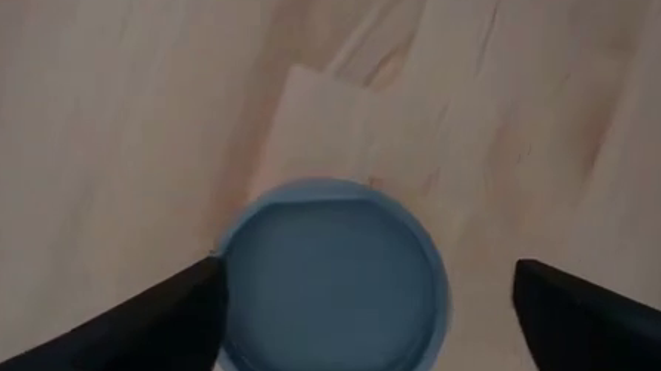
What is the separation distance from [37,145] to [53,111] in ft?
0.05

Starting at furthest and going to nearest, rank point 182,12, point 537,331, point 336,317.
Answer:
point 182,12, point 336,317, point 537,331

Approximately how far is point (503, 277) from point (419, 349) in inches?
3.60

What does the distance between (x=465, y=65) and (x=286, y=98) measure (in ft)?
0.26

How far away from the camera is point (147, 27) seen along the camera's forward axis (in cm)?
20.9

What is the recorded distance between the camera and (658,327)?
71mm

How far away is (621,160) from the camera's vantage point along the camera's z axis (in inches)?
8.31

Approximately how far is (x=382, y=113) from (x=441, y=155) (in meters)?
0.03

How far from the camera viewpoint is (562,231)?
0.21 m

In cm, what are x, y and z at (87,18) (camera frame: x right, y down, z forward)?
(-10.5, -7.2, 20.8)

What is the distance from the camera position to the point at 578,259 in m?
0.21

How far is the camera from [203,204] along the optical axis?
0.21 m

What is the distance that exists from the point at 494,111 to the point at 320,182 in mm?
83

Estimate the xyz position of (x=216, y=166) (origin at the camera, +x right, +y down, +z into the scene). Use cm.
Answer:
(-5.0, -0.8, 21.0)

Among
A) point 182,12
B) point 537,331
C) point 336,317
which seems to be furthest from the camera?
point 182,12

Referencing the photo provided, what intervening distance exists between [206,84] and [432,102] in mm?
99

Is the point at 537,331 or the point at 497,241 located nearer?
the point at 537,331

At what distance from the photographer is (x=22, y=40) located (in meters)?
0.21

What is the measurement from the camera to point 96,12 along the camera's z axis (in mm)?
208

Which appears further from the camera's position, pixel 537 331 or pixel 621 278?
pixel 621 278

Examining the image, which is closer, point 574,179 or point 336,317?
point 336,317

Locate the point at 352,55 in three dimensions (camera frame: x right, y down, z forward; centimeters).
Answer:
(1.0, -5.6, 21.0)

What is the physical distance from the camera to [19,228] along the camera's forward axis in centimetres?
21.0
